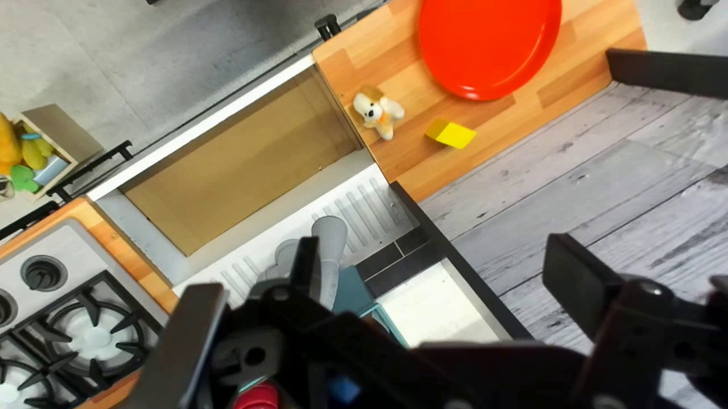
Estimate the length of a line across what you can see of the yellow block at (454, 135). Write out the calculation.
Real span ≈ 5.3 cm
Edge pixels: (430, 126), (470, 141)
Apparent span = √((470 - 430)² + (141 - 126)²) = 43 px
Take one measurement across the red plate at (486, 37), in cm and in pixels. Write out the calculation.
Real span ≈ 16.3 cm
Edge pixels: (422, 50), (551, 50)
Apparent span = 551 - 422 = 129 px
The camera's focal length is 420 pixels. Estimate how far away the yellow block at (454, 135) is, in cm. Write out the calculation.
Distance from the camera = focal length × real span / apparent span = 420 × 5.3 / 43 = 51.8 cm
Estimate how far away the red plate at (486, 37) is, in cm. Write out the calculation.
Distance from the camera = focal length × real span / apparent span = 420 × 16.3 / 129 = 53.1 cm
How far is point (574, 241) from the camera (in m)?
0.149
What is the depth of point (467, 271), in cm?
36.8
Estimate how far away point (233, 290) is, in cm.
58.0
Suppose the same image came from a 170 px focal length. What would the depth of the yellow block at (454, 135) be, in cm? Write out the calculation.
Distance from the camera = focal length × real span / apparent span = 170 × 5.3 / 43 = 21.0 cm
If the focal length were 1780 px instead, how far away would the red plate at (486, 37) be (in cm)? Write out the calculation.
Distance from the camera = focal length × real span / apparent span = 1780 × 16.3 / 129 = 224.9 cm
